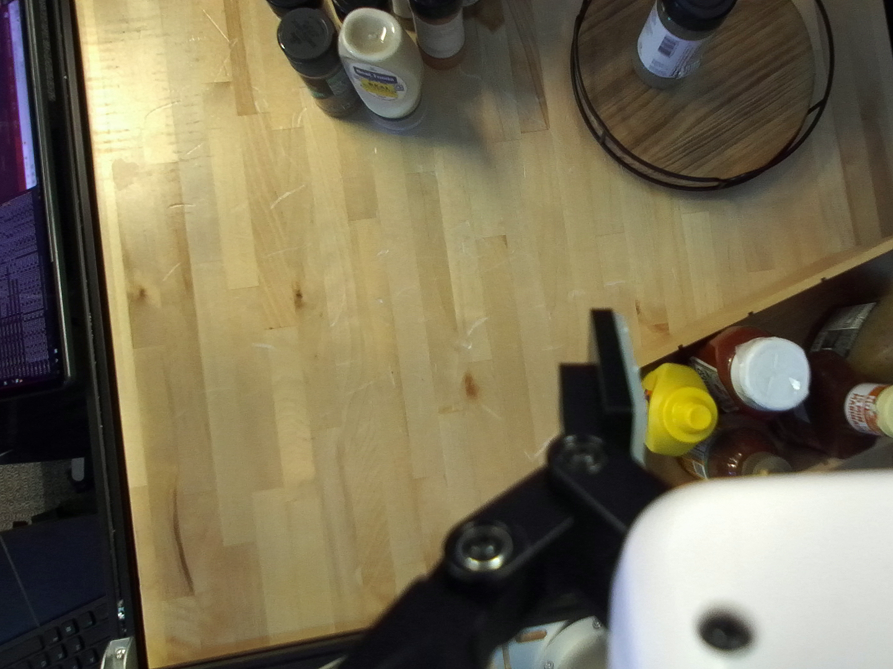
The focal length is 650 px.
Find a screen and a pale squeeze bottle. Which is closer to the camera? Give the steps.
Screen: at (3, 199), depth ≈ 58.0 cm
Pale squeeze bottle: at (382, 69), depth ≈ 48.3 cm
Depths: 48.3 < 58.0
Closer: pale squeeze bottle
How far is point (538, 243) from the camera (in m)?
0.608
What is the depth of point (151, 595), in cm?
56.1
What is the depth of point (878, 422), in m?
0.439
